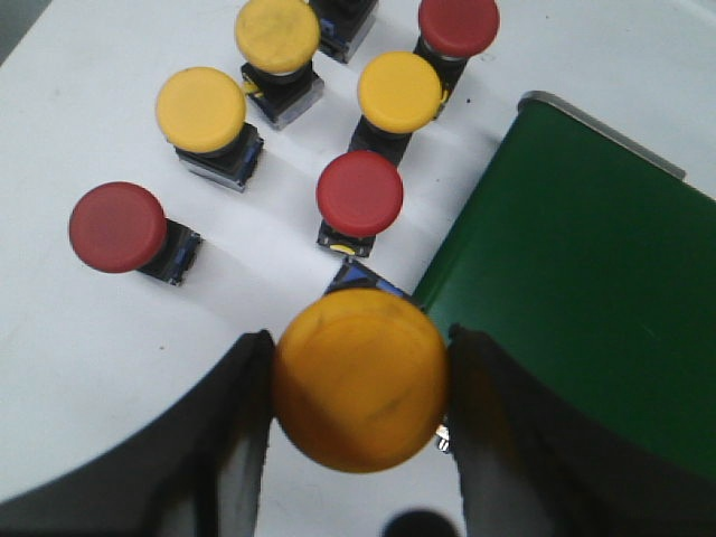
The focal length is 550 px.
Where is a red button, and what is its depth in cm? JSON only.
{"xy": [118, 220], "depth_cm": 22.7}
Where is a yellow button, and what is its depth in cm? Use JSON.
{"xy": [199, 101], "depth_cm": 23.7}
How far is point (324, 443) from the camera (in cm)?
11.3
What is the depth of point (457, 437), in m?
0.12
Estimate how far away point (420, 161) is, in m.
0.32
